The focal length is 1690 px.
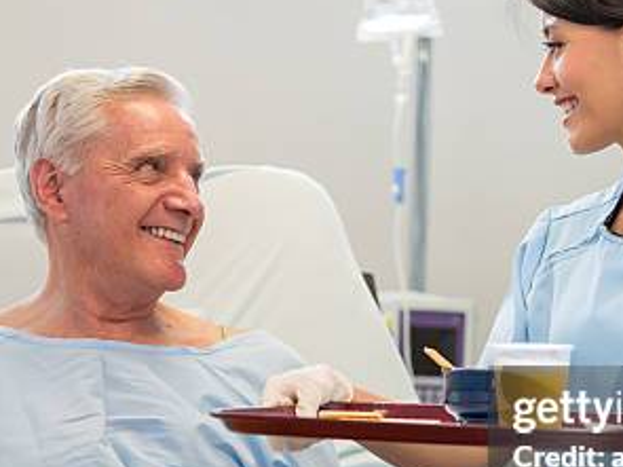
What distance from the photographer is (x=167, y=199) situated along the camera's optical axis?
221cm

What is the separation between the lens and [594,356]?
196cm

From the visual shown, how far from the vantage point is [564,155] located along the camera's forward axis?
11.7 ft

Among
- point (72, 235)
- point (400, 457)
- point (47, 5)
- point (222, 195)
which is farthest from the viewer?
point (47, 5)

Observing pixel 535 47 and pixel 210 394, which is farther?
pixel 535 47

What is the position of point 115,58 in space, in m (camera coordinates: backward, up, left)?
(-3.47, 0.36, 0.40)

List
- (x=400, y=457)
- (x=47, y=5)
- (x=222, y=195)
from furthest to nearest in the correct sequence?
1. (x=47, y=5)
2. (x=222, y=195)
3. (x=400, y=457)

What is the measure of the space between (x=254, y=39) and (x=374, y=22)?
1.56 ft

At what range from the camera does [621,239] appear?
2.02 metres

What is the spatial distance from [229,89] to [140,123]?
1.26 meters

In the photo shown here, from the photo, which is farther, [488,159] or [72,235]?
[488,159]

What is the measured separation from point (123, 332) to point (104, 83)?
1.10 ft

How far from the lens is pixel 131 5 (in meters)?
3.48

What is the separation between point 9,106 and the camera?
3.44 m

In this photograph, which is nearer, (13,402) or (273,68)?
(13,402)

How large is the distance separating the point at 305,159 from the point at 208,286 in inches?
39.2

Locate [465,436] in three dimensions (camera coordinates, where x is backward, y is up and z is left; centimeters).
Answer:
(-153, -19, -14)

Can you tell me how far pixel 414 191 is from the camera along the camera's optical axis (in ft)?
10.6

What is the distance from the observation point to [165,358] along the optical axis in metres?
2.19

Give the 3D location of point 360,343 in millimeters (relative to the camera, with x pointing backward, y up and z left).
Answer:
(-2495, -163, -72)

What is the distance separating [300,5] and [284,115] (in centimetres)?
23

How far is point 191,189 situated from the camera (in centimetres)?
224

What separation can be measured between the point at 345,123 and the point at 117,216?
135 cm
